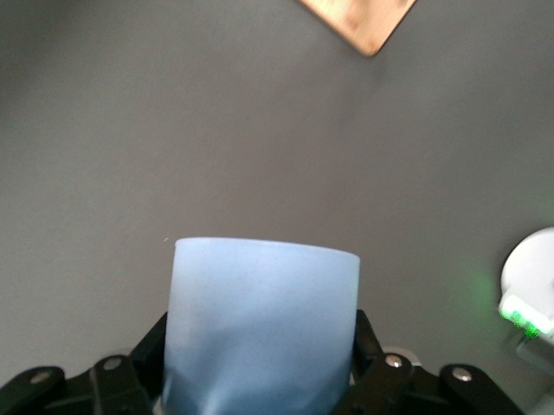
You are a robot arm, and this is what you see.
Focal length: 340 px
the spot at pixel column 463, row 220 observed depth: 52.8 centimeters.
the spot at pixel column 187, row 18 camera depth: 46.6 centimeters.
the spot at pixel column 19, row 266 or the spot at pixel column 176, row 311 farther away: The spot at pixel column 19, row 266.
